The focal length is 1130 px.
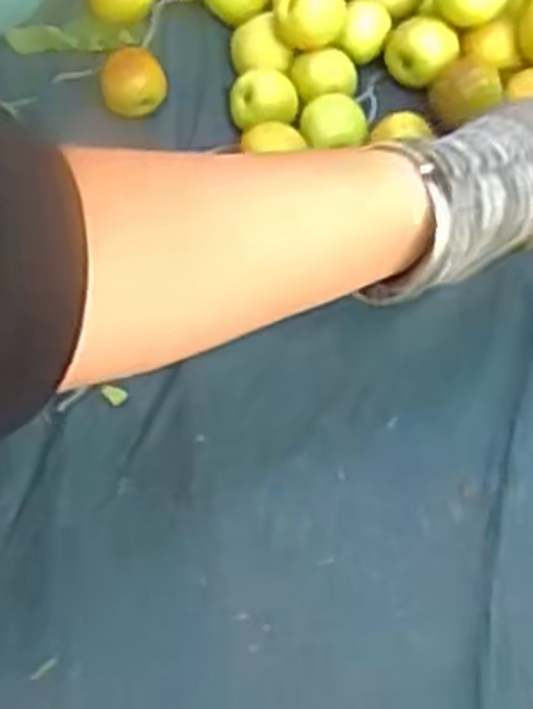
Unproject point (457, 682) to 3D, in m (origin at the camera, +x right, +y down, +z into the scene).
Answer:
(0.071, 0.124, 0.435)

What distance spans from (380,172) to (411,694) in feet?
0.641

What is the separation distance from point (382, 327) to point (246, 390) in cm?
7.0

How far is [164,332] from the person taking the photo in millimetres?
387

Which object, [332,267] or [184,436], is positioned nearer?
[332,267]

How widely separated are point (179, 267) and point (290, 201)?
0.157 feet

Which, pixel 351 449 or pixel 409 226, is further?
pixel 351 449

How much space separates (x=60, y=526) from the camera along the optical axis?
45.4 centimetres

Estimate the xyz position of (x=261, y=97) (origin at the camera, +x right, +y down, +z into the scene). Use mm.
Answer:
(-3, -124, 546)

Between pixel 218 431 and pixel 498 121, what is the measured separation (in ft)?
0.551

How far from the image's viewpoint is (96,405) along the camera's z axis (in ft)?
1.589

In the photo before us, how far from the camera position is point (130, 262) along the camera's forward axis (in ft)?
1.228

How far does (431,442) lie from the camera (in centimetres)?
48.1

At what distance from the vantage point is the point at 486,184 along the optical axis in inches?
16.55

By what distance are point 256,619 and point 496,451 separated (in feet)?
0.400

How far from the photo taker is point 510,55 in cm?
55.6

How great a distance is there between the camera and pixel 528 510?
1.525 ft

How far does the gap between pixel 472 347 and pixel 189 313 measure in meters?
0.162

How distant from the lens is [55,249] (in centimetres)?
34.4

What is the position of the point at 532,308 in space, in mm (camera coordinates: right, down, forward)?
(115, -20, 507)

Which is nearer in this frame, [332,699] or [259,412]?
[332,699]
